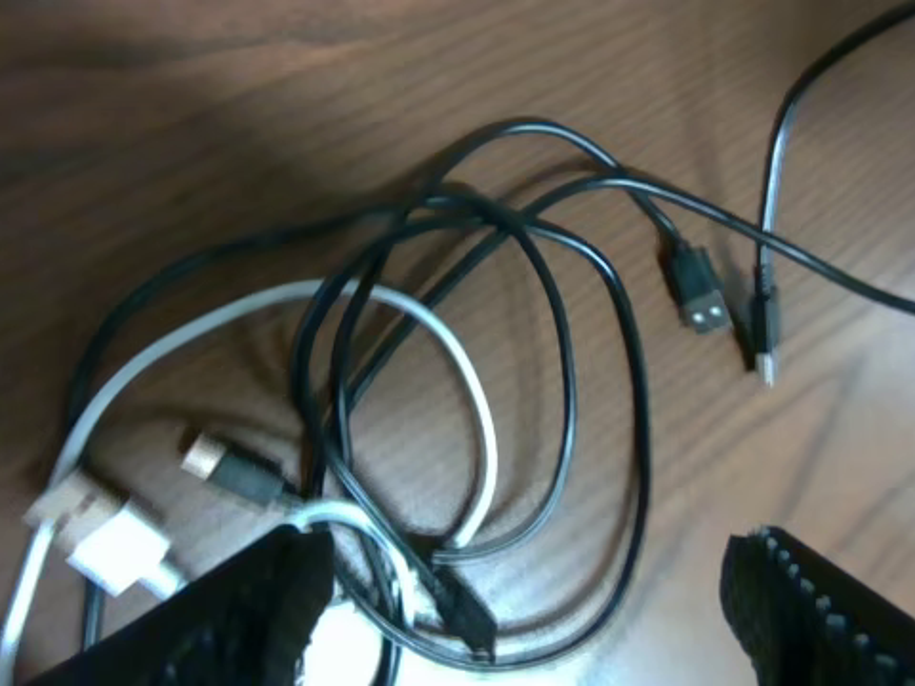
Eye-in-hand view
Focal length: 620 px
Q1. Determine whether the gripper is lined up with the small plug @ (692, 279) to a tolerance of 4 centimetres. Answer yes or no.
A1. no

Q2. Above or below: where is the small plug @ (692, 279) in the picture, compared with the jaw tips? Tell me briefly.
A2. The small plug @ (692, 279) appears above the jaw tips in the picture.

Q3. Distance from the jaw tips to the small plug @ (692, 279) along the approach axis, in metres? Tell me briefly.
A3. The along-axis distance from the fingertips to the small plug @ (692, 279) works out to 0.123 metres.

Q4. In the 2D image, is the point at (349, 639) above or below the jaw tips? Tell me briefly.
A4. In the 2D image, the point at (349, 639) is below the jaw tips.

